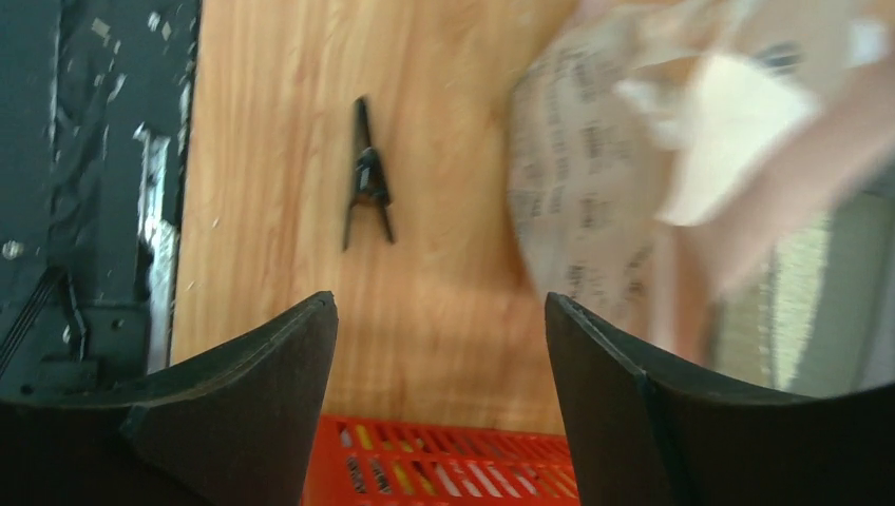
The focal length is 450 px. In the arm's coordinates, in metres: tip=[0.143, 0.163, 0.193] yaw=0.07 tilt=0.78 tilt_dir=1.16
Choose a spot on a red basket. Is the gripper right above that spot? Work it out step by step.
Red basket: pixel (383, 463)
Where the gripper would land: (325, 227)
Gap right in the image ≈ 0.014 m
Gap up in the image ≈ -0.139 m
Image right, in the arm's axes = (cos(yaw), sin(yaw)) = (cos(0.07), sin(0.07)) = (0.998, 0.070)
Image up, in the arm's axes = (-sin(yaw), cos(yaw)) = (-0.070, 0.998)
Move = gap right * image right + gap up * image up = 0.014 * (0.998, 0.070) + (-0.139) * (-0.070, 0.998) = (0.024, -0.138) m
Target = tip + move = (0.143, 0.163) + (0.024, -0.138) = (0.167, 0.025) m
Length of the move = sqrt(0.024^2 + (-0.138)^2) = 0.140 m
Lined up (within 0.02 m)? 0.140 >= 0.02, so no
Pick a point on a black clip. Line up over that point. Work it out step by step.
Black clip: pixel (367, 185)
Where the gripper would land: (325, 227)
Gap right in the image ≈ 0.023 m
Gap up in the image ≈ 0.030 m
Image right, in the arm's axes = (cos(yaw), sin(yaw)) = (cos(0.07), sin(0.07)) = (0.998, 0.070)
Image up, in the arm's axes = (-sin(yaw), cos(yaw)) = (-0.070, 0.998)
Move = gap right * image right + gap up * image up = 0.023 * (0.998, 0.070) + 0.030 * (-0.070, 0.998) = (0.021, 0.032) m
Target = tip + move = (0.143, 0.163) + (0.021, 0.032) = (0.164, 0.195) m
Length of the move = sqrt(0.021^2 + 0.032^2) = 0.038 m
Lined up before moving (within 0.02 m)? 0.038 >= 0.02, so no
